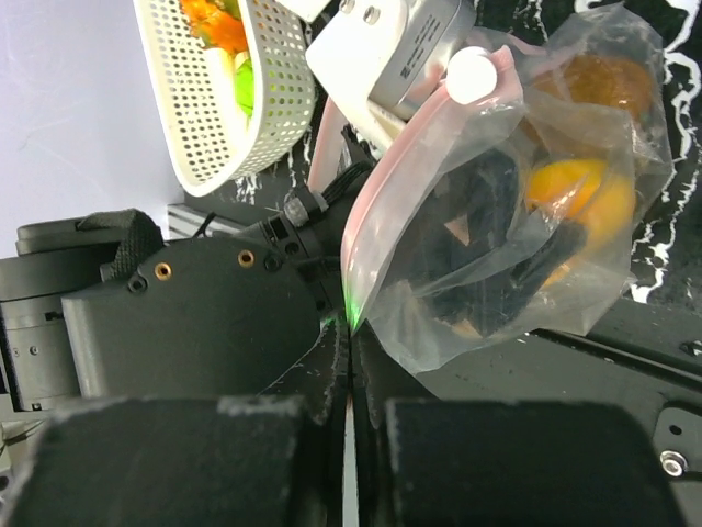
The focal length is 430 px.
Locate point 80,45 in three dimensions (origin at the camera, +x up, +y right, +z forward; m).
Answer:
(0.352, -0.434, 0.671)

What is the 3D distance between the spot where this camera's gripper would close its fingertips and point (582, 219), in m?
0.143

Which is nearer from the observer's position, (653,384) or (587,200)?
(587,200)

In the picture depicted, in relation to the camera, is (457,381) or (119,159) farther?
(119,159)

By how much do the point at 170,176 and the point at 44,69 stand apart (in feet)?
0.799

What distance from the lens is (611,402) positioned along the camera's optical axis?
0.287m

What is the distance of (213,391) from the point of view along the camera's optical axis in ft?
0.450

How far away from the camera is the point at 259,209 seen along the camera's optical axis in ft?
1.910

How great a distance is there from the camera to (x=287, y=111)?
16.79 inches

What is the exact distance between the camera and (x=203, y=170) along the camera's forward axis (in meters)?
0.557

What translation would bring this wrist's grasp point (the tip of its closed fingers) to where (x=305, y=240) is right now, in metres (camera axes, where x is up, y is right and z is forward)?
(0.032, -0.021, 0.047)

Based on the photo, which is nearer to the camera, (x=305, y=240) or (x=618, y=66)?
(x=305, y=240)

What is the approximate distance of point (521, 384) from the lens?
13.11 inches

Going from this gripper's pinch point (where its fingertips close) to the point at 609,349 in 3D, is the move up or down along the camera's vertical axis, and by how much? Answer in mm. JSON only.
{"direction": "down", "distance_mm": 36}

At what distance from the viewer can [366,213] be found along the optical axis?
12.8 cm

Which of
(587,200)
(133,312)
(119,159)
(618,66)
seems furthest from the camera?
(119,159)

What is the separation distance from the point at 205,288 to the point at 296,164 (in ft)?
1.270

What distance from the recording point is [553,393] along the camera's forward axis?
0.316 m

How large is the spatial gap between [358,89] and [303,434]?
13.5 centimetres

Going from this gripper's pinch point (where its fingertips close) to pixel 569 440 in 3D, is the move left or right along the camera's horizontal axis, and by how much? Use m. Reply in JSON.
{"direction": "right", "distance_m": 0.018}

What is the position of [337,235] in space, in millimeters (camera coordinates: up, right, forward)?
(15, -8, 198)

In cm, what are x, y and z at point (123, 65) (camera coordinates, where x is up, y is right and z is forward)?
(34.2, -39.2, 71.7)

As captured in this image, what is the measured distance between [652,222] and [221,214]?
0.574 meters

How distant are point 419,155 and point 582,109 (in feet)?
0.493

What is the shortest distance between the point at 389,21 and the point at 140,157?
75.8 cm

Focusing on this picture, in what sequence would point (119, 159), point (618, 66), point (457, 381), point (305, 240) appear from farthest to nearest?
point (119, 159) → point (457, 381) → point (618, 66) → point (305, 240)

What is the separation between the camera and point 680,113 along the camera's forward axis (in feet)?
0.775
